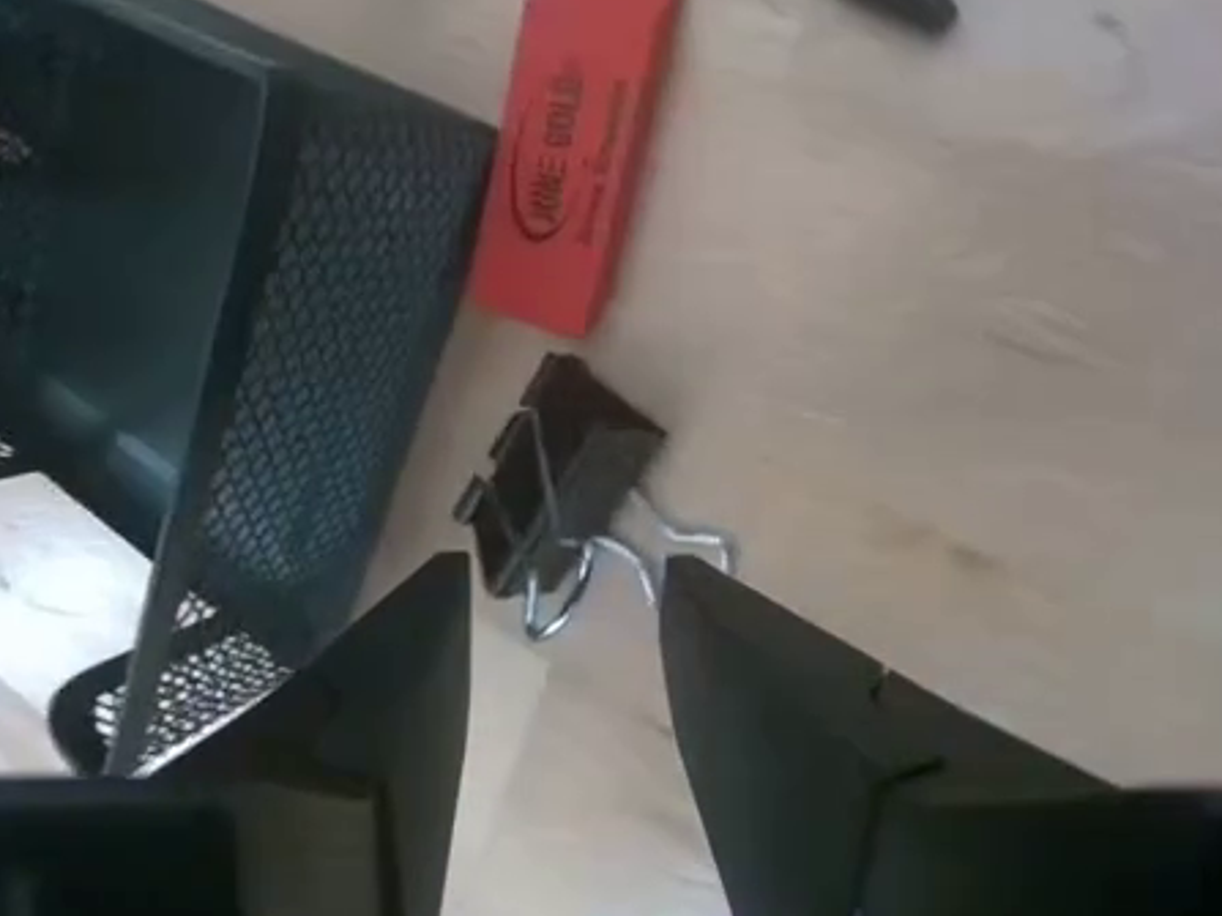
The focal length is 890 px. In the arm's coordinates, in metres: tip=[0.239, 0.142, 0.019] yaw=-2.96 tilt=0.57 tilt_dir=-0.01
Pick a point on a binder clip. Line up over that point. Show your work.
Binder clip: pixel (580, 441)
Going straight down, the gripper lands at: (673, 517)
Offset right in the picture ≈ -0.010 m
Offset up in the picture ≈ 0.013 m
Picture right, in the arm's axes = (cos(yaw), sin(yaw)) = (cos(-2.96), sin(-2.96)) = (-0.984, -0.181)
Picture up, in the arm's axes = (-sin(yaw), cos(yaw)) = (0.181, -0.984)
Move = offset right × picture right + offset up × picture up = -0.010 × (-0.984, -0.181) + 0.013 × (0.181, -0.984) = (0.012, -0.011) m
New position = tip + move = (0.239, 0.142) + (0.012, -0.011) = (0.251, 0.131) m
Length of the move = √(0.012² + (-0.011)²) = 0.016 m
Lined up before the move (within 0.02 m)? 0.016 < 0.02, so yes
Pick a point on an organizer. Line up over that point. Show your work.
Organizer: pixel (118, 228)
Going straight down, the gripper lands at: (673, 517)
Offset right in the picture ≈ -0.117 m
Offset up in the picture ≈ 0.041 m
Picture right, in the arm's axes = (cos(yaw), sin(yaw)) = (cos(-2.96), sin(-2.96)) = (-0.984, -0.181)
Picture up, in the arm's axes = (-sin(yaw), cos(yaw)) = (0.181, -0.984)
Move = offset right × picture right + offset up × picture up = -0.117 × (-0.984, -0.181) + 0.041 × (0.181, -0.984) = (0.123, -0.019) m
New position = tip + move = (0.239, 0.142) + (0.123, -0.019) = (0.362, 0.123) m
Length of the move = √(0.123² + (-0.019)²) = 0.124 m
Lined up before the move (within 0.02 m)? 0.124 ≥ 0.02, so no
